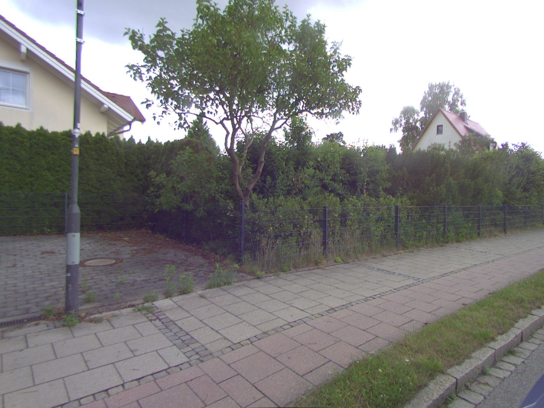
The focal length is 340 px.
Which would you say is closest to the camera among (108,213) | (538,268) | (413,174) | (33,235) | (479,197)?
(538,268)

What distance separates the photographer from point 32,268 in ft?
18.5

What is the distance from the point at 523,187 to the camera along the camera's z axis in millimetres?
14410

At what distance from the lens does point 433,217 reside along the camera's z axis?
9.36 metres

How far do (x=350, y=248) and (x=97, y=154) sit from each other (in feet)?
24.8

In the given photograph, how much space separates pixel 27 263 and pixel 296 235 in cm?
474

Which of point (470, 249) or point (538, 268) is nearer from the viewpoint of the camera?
point (538, 268)

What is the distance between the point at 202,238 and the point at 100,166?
4.14m

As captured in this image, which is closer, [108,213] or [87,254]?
[87,254]

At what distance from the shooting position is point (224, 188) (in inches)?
297

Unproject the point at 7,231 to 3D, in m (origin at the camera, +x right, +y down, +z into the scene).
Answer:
(-6.40, 0.64, 8.54)

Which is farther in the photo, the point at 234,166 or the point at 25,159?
the point at 25,159

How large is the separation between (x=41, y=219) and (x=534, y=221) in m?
18.6

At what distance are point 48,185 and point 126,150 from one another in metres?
2.24

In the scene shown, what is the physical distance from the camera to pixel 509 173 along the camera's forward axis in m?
14.4

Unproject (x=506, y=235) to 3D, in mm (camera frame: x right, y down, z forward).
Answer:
(8363, 1066, 11667)

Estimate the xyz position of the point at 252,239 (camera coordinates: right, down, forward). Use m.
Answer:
(-0.36, 0.65, 6.37)

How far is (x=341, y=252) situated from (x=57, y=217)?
24.4ft

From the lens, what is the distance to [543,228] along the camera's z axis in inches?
578

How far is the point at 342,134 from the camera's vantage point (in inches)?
1898

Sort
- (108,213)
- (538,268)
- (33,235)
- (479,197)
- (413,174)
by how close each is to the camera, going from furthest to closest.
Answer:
(479,197) → (413,174) → (108,213) → (33,235) → (538,268)

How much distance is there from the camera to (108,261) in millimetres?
6349

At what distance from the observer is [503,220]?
13528mm
